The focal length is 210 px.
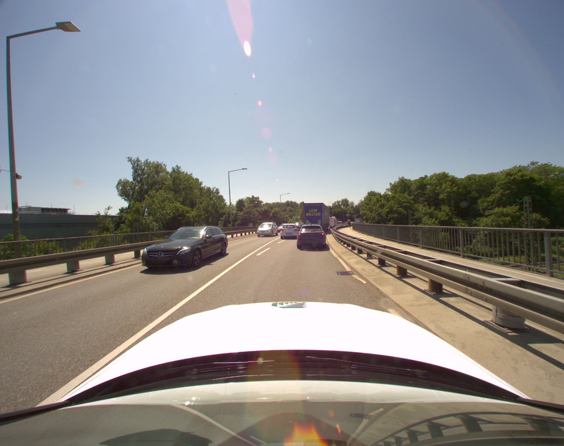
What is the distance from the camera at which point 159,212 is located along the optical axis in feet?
160

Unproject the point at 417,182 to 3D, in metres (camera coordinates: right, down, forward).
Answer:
(46.83, -13.78, 75.13)

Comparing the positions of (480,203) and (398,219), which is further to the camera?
(480,203)

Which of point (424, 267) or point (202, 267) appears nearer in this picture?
point (424, 267)

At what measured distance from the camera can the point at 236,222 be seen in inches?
2083

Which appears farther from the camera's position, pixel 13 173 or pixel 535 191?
pixel 535 191

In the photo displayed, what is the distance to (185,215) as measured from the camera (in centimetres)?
5810

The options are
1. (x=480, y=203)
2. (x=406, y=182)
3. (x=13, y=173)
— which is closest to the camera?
(x=13, y=173)

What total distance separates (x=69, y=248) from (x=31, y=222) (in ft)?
339

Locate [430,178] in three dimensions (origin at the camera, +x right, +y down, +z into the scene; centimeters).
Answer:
(5014, -1494, 7322)

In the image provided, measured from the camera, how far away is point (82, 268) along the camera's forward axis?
705 cm

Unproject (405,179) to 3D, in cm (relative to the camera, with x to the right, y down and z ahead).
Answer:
(4181, -1477, 7416)

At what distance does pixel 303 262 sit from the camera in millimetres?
8143

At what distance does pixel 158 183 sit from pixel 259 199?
127 ft

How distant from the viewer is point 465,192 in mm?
69368

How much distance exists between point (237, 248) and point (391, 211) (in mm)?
56685

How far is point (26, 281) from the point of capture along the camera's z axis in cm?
544

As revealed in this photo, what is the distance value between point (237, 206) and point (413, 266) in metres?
51.1

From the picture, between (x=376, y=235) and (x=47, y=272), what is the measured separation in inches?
674

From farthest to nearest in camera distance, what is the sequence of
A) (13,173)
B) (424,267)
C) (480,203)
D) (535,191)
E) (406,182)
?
(406,182), (480,203), (535,191), (13,173), (424,267)

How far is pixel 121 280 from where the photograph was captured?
597cm

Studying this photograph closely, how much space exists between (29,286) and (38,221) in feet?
358

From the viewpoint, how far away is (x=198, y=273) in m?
6.53
